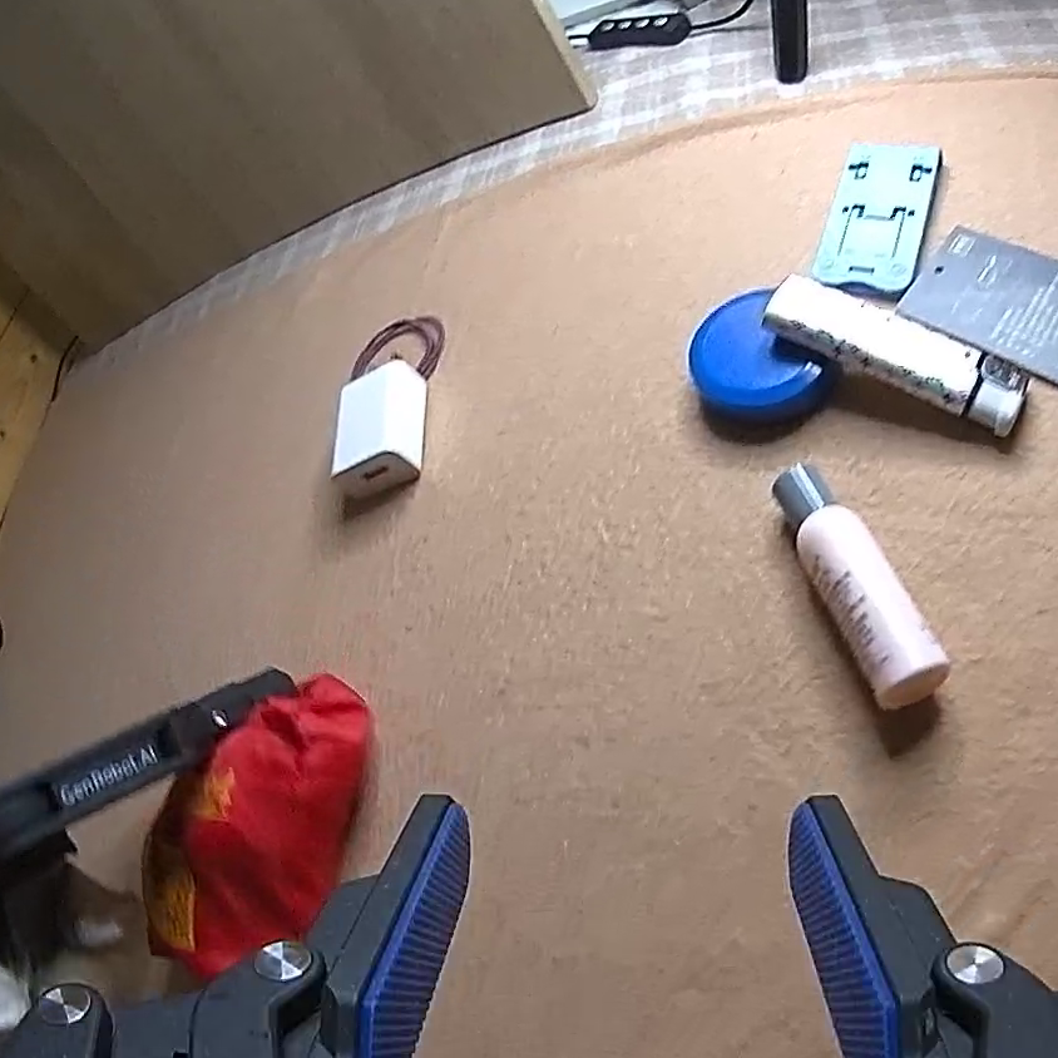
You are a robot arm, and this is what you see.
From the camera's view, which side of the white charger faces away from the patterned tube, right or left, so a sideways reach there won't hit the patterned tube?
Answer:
left
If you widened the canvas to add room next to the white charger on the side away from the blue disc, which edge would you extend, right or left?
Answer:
left
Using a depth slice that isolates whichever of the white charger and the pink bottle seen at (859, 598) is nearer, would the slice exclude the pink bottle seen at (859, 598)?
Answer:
no
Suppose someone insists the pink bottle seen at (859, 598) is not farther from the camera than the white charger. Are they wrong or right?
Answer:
right
